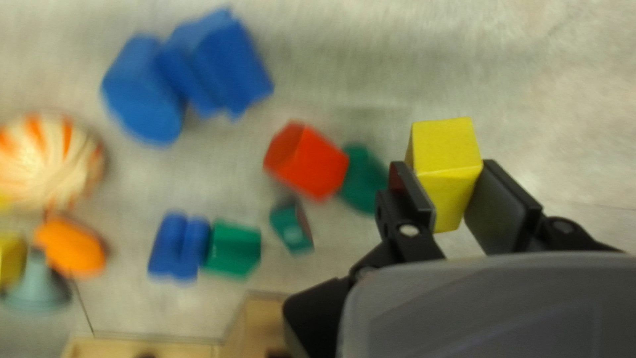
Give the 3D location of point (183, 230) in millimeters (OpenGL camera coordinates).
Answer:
(-102, -38, -274)

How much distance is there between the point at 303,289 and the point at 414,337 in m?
0.33

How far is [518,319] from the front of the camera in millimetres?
68

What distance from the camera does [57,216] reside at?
0.27 meters

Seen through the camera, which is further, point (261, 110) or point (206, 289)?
point (206, 289)

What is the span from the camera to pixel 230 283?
0.37m

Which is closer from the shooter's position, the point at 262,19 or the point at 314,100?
the point at 262,19

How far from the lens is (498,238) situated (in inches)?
5.31

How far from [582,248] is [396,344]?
0.07 m

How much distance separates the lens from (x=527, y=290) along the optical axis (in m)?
0.07

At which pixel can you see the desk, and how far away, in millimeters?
[530,79], 215 millimeters

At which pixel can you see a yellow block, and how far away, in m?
(445, 156), 0.148 m

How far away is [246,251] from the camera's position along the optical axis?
0.28 m

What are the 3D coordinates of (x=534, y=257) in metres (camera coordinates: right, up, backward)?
(0.051, -0.018, -0.083)

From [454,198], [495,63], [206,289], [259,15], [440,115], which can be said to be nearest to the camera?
[454,198]

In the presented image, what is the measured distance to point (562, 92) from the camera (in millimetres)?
225

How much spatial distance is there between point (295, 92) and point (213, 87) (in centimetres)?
5.5

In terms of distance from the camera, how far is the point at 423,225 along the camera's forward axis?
11.8 centimetres

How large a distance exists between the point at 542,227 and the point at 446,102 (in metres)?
0.12
